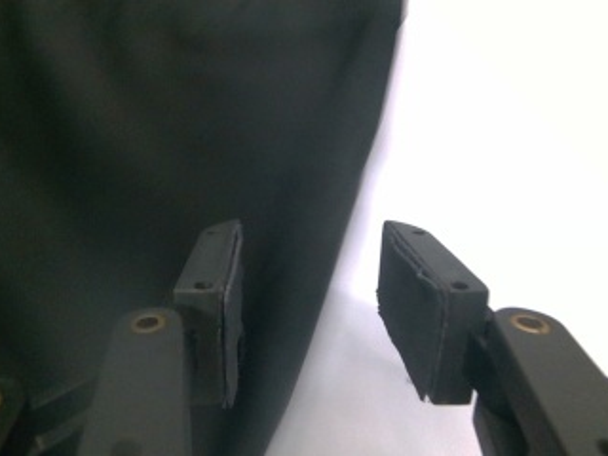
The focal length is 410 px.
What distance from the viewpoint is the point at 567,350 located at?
64 mm

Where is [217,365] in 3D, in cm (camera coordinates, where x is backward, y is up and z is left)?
(-7.4, -2.5, 1.6)

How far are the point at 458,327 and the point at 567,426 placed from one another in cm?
2.5

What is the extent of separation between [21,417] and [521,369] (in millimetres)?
69

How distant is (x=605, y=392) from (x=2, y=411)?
0.261 ft

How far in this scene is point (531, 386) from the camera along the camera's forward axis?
0.057 m

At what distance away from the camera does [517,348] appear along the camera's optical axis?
0.064 metres

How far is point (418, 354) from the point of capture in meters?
0.082

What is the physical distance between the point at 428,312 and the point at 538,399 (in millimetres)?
25

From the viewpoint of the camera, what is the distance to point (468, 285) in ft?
0.244

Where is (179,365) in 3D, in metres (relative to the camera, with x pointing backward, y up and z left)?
(-0.058, -0.020, 0.018)

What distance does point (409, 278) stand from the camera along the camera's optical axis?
0.281 ft

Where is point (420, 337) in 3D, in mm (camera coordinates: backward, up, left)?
(-81, -21, -22)

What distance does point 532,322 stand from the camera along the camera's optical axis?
2.79 inches

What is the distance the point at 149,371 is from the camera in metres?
0.056

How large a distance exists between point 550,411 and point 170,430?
46 mm

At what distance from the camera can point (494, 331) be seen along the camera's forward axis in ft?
0.228
